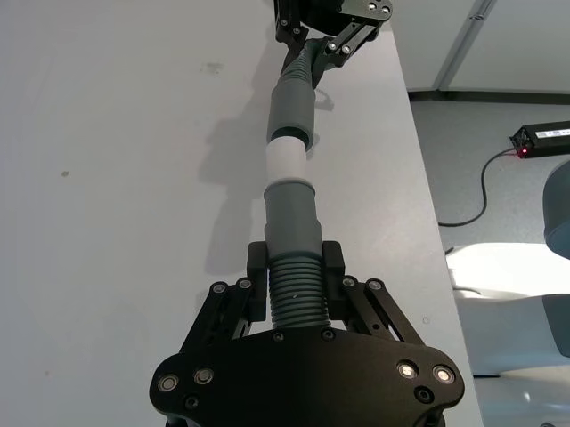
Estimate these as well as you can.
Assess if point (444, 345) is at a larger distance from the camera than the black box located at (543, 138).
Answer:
no
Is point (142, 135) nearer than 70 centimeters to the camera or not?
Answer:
yes
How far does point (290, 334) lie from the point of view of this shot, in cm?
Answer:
11.5 centimeters
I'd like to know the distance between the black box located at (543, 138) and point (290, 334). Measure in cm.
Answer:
151.1 centimeters
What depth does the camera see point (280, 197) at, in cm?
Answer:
16.9 centimeters
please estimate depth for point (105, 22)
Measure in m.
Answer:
0.406 meters
